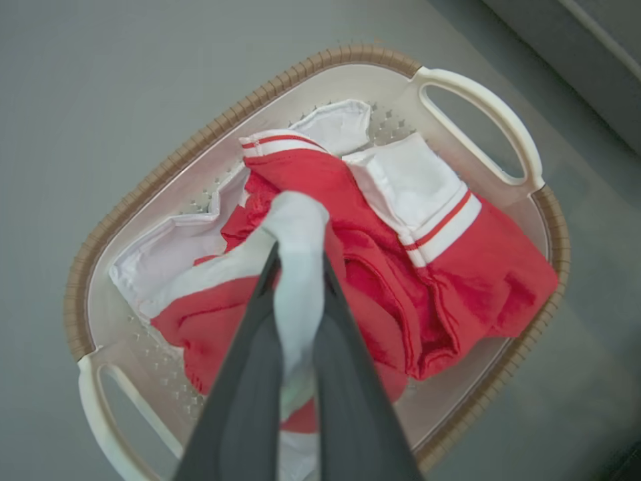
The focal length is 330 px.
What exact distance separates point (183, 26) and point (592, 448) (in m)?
0.673

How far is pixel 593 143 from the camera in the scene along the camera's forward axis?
0.424 meters

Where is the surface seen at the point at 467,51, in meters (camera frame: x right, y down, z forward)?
(0.186, -0.241, 0.419)

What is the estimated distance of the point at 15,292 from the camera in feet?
1.008

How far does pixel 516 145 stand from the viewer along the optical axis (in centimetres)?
21.8

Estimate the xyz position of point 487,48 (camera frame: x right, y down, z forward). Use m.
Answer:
(0.215, -0.247, 0.424)

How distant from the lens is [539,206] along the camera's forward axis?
0.760 ft

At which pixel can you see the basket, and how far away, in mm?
(141, 194), 195 mm

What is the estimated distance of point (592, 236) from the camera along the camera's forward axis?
405 millimetres

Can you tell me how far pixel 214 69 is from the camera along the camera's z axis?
0.370m

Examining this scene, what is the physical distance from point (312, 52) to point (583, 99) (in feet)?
1.060

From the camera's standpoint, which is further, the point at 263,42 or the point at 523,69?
the point at 523,69

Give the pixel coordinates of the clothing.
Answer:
[461, 280]

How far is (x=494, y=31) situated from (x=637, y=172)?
253 mm

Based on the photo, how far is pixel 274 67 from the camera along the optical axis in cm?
38.0

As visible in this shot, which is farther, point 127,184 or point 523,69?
point 523,69

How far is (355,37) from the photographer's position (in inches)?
15.66

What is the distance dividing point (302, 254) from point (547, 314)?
0.203 meters

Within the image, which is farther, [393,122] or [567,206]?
[567,206]
